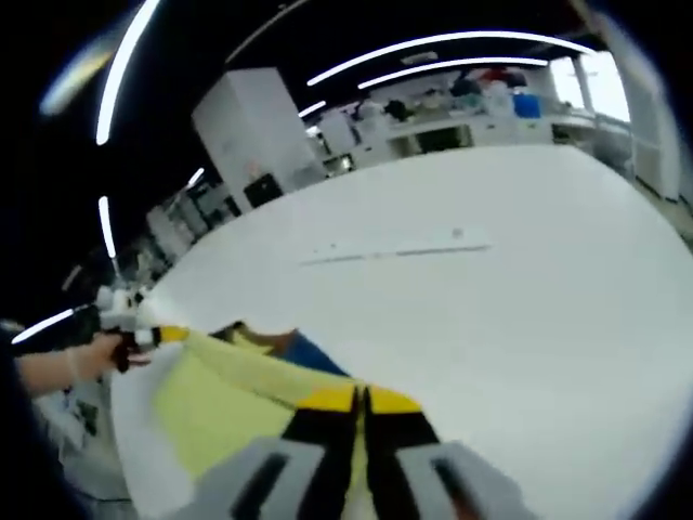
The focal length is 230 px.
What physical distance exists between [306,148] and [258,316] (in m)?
2.476

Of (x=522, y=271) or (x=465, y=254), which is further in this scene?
(x=465, y=254)

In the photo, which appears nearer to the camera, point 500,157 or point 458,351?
point 458,351

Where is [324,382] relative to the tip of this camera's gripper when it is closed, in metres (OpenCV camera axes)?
(-0.034, 0.016, 0.016)

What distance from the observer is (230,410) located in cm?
18.1

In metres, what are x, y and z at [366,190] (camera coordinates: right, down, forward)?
(0.026, -0.244, 0.584)

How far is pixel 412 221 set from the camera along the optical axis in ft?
1.162

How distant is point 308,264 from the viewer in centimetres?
37.5

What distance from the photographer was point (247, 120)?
197.7cm

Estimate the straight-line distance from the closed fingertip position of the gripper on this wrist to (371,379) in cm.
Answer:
5.6

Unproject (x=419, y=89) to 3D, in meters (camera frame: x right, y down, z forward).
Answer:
(1.640, -4.995, 4.227)

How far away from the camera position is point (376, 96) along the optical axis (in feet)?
15.107

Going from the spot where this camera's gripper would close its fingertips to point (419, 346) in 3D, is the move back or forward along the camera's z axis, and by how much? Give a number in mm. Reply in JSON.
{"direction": "forward", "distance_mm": 56}

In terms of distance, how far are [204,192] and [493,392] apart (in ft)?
20.972

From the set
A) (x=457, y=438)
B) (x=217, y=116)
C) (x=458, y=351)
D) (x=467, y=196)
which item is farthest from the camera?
(x=217, y=116)

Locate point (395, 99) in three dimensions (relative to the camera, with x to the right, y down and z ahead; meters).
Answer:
(1.019, -4.753, 4.519)

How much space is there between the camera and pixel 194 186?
4424mm

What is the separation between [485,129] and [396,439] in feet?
7.320

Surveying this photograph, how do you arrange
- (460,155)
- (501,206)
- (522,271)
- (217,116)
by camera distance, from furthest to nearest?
(217,116) > (460,155) > (501,206) > (522,271)

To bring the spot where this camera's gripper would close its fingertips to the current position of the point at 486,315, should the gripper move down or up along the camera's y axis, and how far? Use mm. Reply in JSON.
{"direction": "up", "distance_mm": 23}

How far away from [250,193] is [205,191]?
3567 mm

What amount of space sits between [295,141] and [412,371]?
323.8 centimetres

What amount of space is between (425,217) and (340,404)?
32.6 cm

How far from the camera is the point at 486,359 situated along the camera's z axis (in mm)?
148

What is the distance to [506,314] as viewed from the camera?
16.7cm

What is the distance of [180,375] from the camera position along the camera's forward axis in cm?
24.8

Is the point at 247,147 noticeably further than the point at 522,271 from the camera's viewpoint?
Yes
